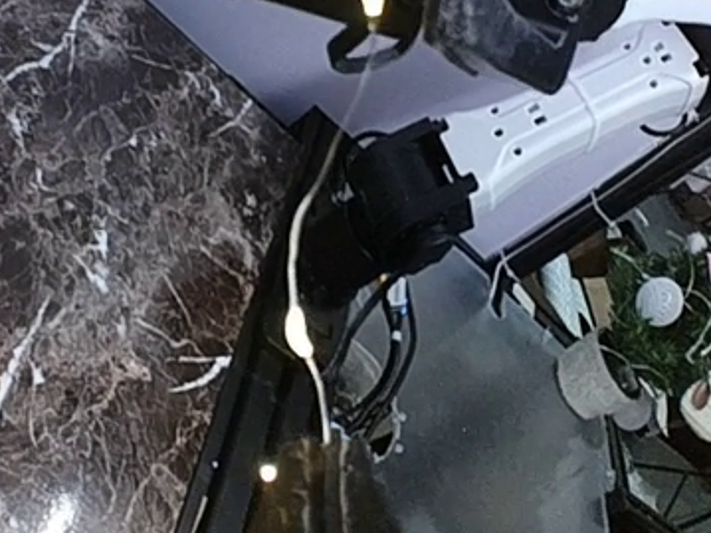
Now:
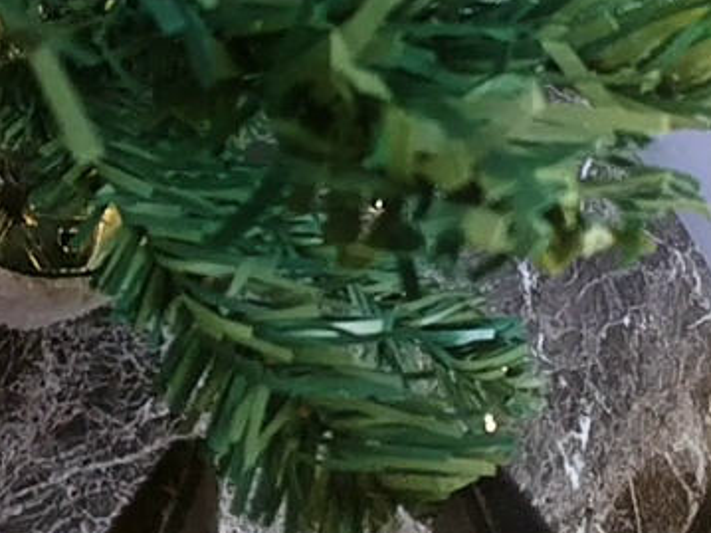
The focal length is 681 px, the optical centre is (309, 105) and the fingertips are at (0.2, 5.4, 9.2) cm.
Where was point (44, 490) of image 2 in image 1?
out of view
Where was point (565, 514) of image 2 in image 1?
[99, 315]
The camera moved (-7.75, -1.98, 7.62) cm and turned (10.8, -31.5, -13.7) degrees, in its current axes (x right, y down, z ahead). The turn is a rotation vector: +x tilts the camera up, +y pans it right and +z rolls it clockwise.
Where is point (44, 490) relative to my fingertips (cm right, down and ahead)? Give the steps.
In image 1: out of view, so can't triangulate
Depth ≈ 17.8 cm
Right of the camera ≈ -8.3 cm
Down from the camera ≈ 12.0 cm
Offset = (right, down, depth) − fingertips = (-8.3, 12.0, 17.8) − (0.2, 5.4, 9.2) = (-8.5, 6.6, 8.6) cm
Between the fingers? no
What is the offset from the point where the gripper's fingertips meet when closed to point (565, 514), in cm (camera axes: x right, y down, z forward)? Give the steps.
In image 1: (99, 315)
Lens distortion: too large to triangulate
Depth ≈ 27.3 cm
Right of the camera ≈ 12.4 cm
Down from the camera ≈ 19.8 cm
Offset = (right, down, depth) − fingertips = (12.4, 19.8, 27.3) − (0.2, 5.4, 9.2) = (12.2, 14.4, 18.1) cm
Between the fingers? no
